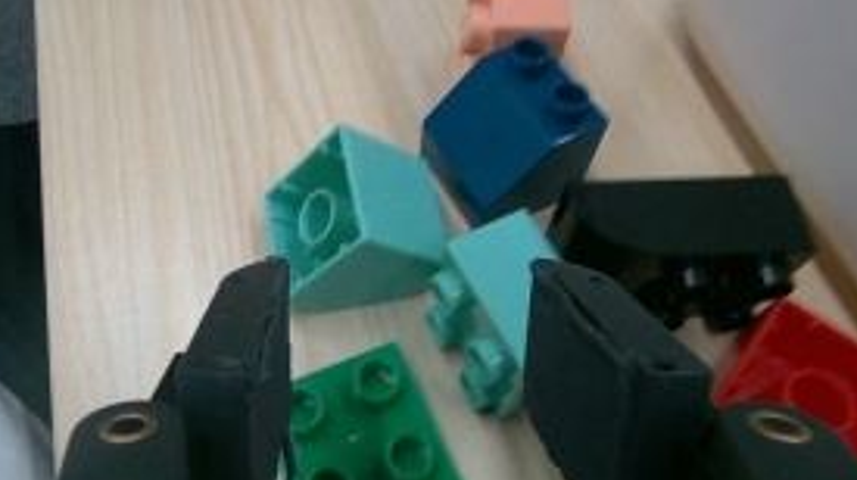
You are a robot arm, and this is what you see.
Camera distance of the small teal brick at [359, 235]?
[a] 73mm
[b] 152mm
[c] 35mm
[b] 152mm
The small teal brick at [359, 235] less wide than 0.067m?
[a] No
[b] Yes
[b] Yes
